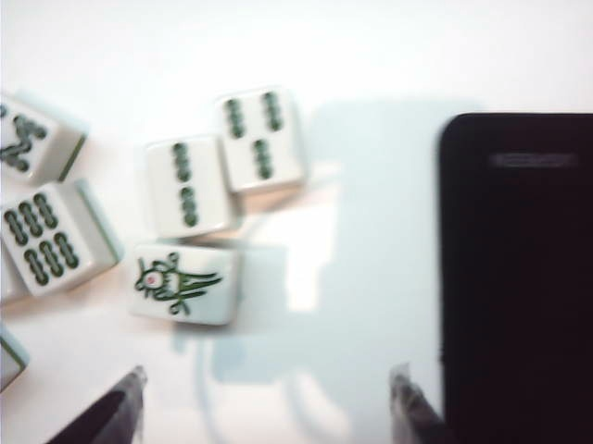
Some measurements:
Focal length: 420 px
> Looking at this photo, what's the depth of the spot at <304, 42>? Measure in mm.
Around 207mm
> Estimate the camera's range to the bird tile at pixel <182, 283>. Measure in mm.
Around 182mm
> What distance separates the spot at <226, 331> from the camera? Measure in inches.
Around 7.9in
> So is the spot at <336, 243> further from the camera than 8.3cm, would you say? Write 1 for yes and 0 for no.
1
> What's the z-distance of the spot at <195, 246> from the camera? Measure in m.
Around 0.204m
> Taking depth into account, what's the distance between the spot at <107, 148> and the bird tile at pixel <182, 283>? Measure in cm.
Around 8.3cm
